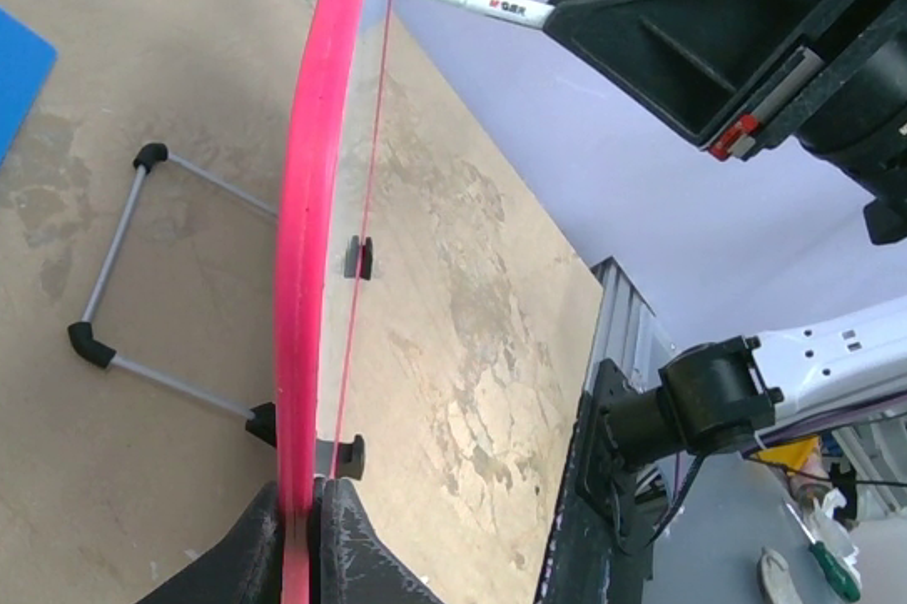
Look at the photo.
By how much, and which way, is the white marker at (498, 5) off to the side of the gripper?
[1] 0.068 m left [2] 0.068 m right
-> 2
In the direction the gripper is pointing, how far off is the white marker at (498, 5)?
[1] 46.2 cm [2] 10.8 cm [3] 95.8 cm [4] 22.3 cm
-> 4
